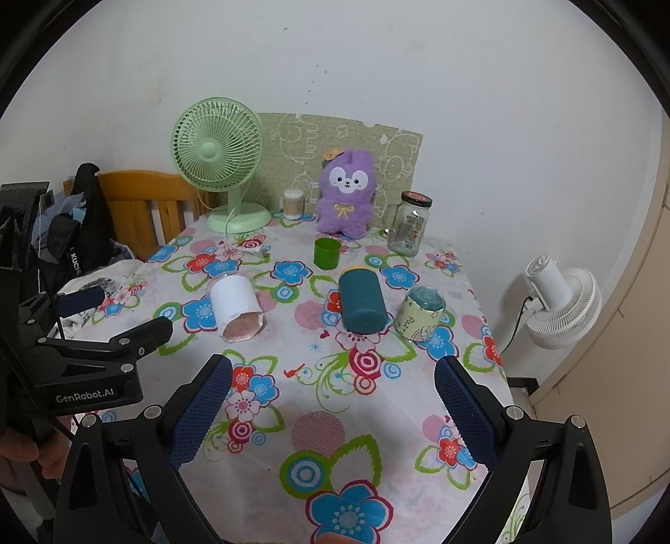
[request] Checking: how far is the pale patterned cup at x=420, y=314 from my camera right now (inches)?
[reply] 13.6
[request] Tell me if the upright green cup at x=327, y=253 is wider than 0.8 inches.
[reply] Yes.
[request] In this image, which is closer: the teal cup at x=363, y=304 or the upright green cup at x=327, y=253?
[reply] teal cup
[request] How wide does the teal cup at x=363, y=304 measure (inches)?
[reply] 2.5
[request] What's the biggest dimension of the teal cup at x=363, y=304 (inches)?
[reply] 4.3
